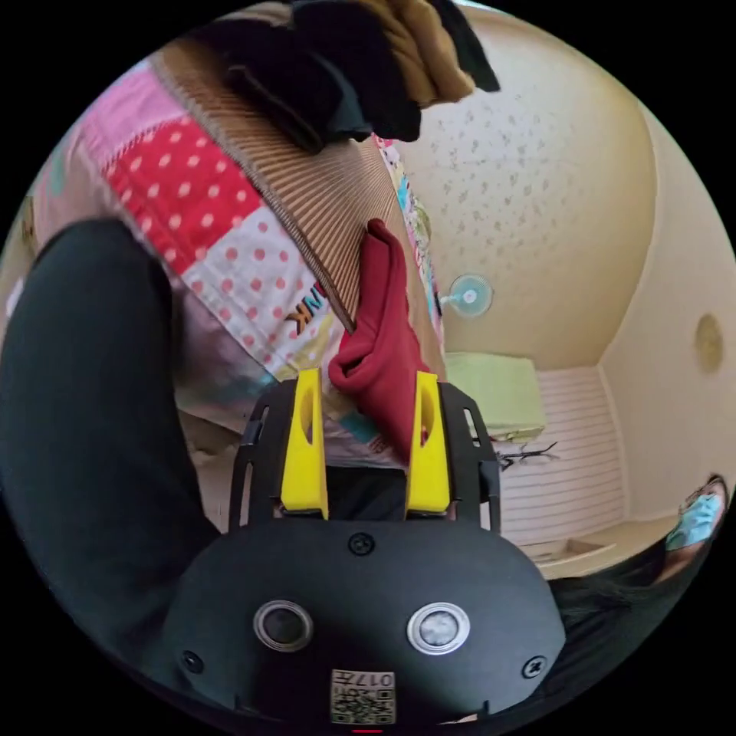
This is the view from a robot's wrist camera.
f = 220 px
Depth estimate for the spot at x=266, y=220, please. [cm] Use a full sentence.
Looking through the camera, the spot at x=266, y=220 is about 13.0 centimetres away.
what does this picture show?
A fisheye view of a gripper with yellow fingers by a dark red cloth on a bed, in a room with cream walls.
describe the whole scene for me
A black gripper with yellow fingers is over the edge of a bed, with a dark red piece of fabric between and beyond the fingers. The bed has a colorful patchwork cover and a brown ribbed mat, with dark and tan clothes piled on it. Behind it is a room with pale walls, a light blue fan and a light green box-like item.
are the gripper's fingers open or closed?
open
